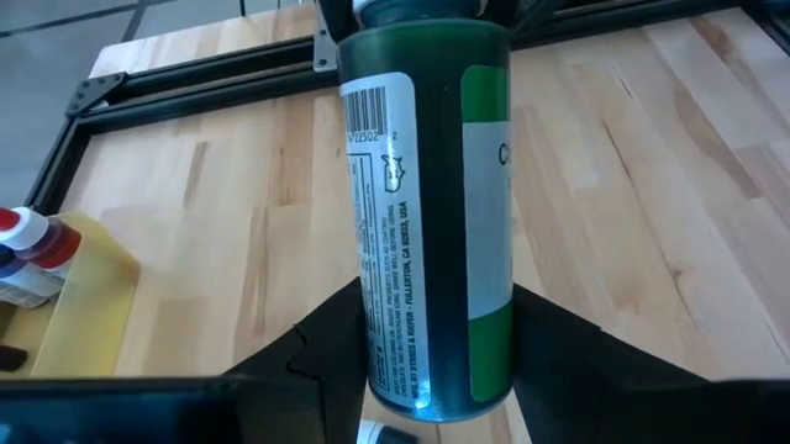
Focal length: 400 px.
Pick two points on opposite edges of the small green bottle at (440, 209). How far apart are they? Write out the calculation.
Real size ~ 3.0 cm
Edges: (356, 211), (510, 209)
Size in the image = sqrt((510 - 356)**2 + (211 - 209)**2) = 154 px
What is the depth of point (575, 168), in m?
0.335
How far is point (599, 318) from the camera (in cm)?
27.0
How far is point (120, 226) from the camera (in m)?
0.383
